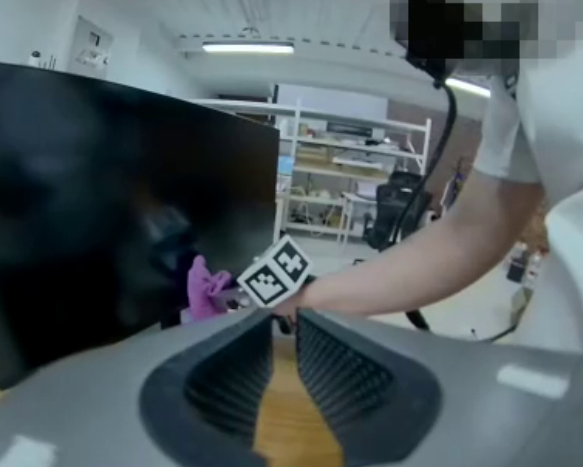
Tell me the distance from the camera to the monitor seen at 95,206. 21.5 centimeters
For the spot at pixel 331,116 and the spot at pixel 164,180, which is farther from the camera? the spot at pixel 331,116
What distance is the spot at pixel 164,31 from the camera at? 212.7 centimeters
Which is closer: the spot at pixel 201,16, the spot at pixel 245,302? the spot at pixel 245,302
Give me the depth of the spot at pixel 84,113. 17.2 centimeters
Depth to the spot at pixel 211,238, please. 40.1 centimeters
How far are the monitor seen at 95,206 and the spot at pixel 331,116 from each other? 318.8 centimeters
